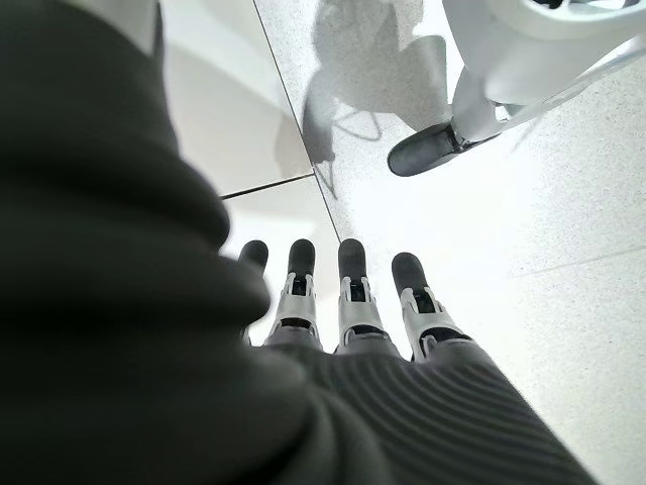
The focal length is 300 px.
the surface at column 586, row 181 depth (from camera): 47 cm
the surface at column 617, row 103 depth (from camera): 44 cm
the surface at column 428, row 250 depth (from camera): 57 cm
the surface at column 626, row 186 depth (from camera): 46 cm
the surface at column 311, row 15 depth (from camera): 52 cm
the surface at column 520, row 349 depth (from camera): 56 cm
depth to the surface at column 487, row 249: 54 cm
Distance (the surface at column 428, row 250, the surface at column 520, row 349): 25 cm
